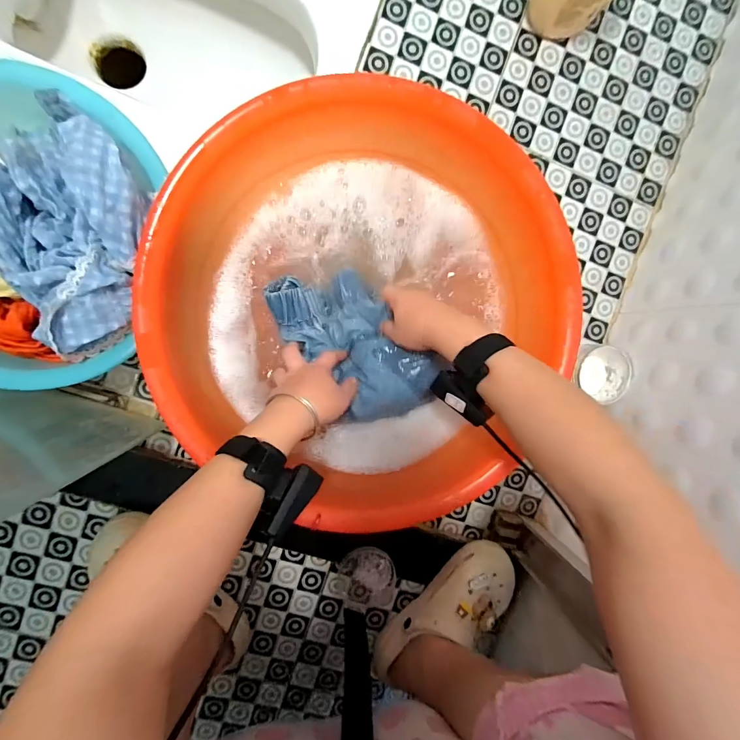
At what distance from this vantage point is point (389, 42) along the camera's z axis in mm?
498

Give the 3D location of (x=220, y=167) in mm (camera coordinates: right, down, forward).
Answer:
(-152, -206, 372)

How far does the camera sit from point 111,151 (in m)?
0.329

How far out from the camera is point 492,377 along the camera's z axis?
1.099 ft

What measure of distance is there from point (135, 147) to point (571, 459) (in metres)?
0.509

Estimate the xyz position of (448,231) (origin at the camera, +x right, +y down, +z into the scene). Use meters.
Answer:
(0.105, -0.185, 0.490)

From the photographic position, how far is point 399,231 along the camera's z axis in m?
0.482

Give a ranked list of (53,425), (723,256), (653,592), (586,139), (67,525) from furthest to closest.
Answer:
(586,139) > (67,525) > (723,256) > (53,425) > (653,592)

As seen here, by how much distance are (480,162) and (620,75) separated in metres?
0.326

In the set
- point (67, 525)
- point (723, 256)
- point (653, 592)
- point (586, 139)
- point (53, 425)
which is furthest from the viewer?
point (586, 139)

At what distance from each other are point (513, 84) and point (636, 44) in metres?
0.197

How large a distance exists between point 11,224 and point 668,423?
2.301 feet

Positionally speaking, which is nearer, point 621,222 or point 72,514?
point 72,514

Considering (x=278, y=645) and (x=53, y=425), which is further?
(x=278, y=645)

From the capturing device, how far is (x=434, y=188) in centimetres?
47.2

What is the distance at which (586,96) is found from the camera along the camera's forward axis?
1.751ft

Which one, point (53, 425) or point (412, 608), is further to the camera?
point (412, 608)

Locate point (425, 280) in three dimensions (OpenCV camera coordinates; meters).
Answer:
(0.076, -0.124, 0.504)

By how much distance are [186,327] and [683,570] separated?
450mm

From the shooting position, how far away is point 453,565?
1.739 feet

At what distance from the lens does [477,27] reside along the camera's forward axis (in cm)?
50.9

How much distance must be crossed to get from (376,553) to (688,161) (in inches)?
28.46

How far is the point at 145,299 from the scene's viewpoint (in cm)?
35.8
